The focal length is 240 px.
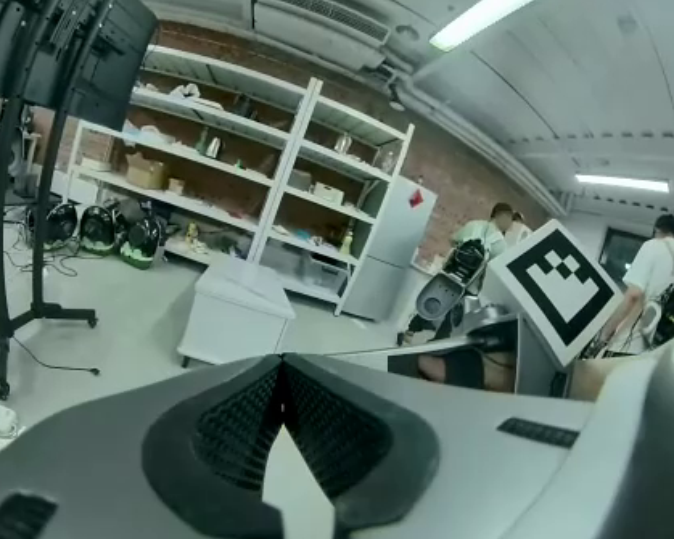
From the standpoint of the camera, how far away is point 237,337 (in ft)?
3.634

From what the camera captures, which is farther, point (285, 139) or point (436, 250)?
point (436, 250)

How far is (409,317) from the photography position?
304.7 centimetres

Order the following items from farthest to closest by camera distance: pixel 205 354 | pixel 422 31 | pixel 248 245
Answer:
pixel 248 245
pixel 422 31
pixel 205 354

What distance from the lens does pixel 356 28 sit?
1622 millimetres

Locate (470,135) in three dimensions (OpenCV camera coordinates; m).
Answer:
(1.816, -1.659, 2.857)

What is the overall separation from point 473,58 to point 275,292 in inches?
109.93

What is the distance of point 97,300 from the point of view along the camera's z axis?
3.373 feet

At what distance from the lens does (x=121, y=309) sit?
1095 millimetres

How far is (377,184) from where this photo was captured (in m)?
2.583

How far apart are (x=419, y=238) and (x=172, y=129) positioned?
2.970 metres

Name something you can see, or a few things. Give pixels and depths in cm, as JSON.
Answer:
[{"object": "white cabinet", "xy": [232, 311], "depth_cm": 107.4}]

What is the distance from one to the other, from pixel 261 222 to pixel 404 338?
186.4 centimetres

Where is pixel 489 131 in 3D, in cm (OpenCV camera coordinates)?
(219.3, -179.8, 293.6)

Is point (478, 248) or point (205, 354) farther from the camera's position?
point (478, 248)

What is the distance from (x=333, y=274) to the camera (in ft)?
8.032

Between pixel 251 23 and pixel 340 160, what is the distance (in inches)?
75.22

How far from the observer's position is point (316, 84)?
1772 mm
